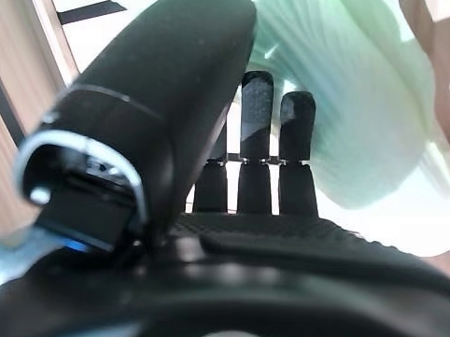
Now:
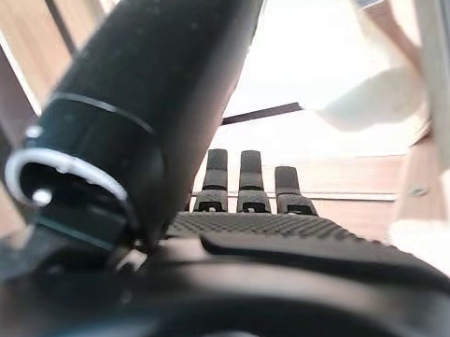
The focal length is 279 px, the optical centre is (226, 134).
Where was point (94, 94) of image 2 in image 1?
on the gripper
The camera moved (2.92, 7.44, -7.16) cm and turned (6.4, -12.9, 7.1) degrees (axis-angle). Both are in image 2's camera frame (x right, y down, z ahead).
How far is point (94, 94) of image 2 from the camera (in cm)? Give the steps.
In image 1: it moves with the camera, so can't triangulate
Estimated depth ≈ 5.4 cm
